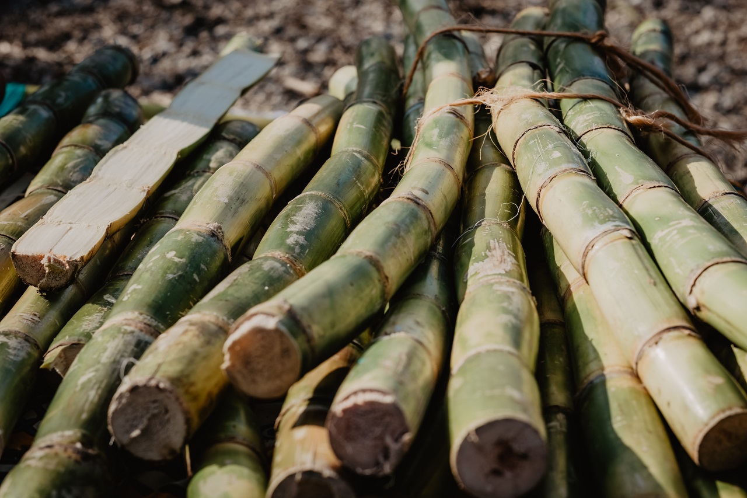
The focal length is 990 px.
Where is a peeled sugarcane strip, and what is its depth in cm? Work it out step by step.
Pixel: (131, 173)
Opposite edges: (24, 279), (255, 52)
Size in pixels = √((255 - 24)² + (279 - 52)²) = 324 px
True size ≈ 21.4 cm
Depth = focal length · true size / size in pixels = 990 · 21.4 / 324 = 65.4 cm
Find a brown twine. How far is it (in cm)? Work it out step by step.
Pixel: (627, 113)
Opposite edges: (429, 110), (746, 131)
Size in pixels = √((746 - 429)² + (131 - 110)²) = 318 px
True size ≈ 21.5 cm
Depth = focal length · true size / size in pixels = 990 · 21.5 / 318 = 66.9 cm
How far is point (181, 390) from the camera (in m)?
0.49
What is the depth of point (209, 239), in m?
0.58
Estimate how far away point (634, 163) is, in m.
0.60
